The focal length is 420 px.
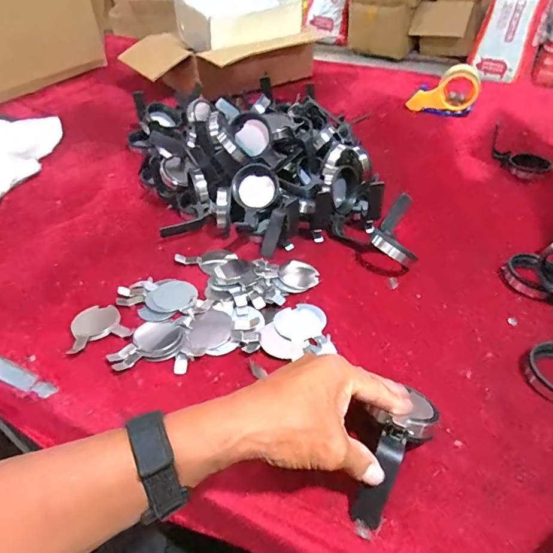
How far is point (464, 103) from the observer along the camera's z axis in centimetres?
100.2

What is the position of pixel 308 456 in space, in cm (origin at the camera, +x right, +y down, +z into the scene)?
(2.3, 12.8, 29.6)

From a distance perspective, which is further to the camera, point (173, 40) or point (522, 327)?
point (173, 40)

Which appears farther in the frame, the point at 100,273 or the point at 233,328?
the point at 100,273

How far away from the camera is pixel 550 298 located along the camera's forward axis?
0.530 m

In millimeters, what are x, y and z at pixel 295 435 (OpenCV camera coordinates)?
(14, 111, 292)

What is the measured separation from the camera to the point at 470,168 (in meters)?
0.810

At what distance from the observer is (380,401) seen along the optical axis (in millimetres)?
354

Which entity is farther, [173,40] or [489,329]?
[173,40]

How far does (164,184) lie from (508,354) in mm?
609

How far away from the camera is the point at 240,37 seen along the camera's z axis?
1.132m

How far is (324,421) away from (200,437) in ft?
0.290

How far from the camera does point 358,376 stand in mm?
341

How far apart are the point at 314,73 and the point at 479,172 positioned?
26.24 inches

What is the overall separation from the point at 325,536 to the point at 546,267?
442 mm

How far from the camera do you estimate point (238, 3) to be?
128.9cm

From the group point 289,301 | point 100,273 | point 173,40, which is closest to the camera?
point 289,301

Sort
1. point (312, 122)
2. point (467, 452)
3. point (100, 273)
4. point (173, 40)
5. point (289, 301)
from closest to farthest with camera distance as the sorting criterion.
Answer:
point (467, 452), point (289, 301), point (100, 273), point (312, 122), point (173, 40)

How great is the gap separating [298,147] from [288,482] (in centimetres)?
51.4

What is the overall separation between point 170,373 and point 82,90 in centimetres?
114.7

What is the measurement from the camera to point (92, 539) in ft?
0.880

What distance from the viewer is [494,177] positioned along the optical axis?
31.09 inches

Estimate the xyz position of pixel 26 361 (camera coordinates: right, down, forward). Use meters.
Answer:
(-0.293, 0.099, 0.491)
